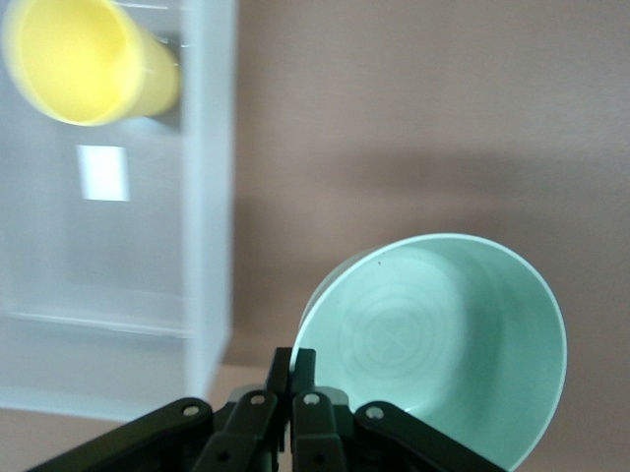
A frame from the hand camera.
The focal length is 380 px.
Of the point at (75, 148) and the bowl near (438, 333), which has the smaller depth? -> bowl near (438, 333)
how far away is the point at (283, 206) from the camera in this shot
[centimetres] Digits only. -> 31.9
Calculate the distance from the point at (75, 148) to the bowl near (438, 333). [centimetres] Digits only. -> 31.8
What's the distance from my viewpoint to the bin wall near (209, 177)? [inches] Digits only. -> 9.5
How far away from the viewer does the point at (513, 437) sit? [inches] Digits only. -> 6.6
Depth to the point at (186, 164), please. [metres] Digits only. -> 0.315
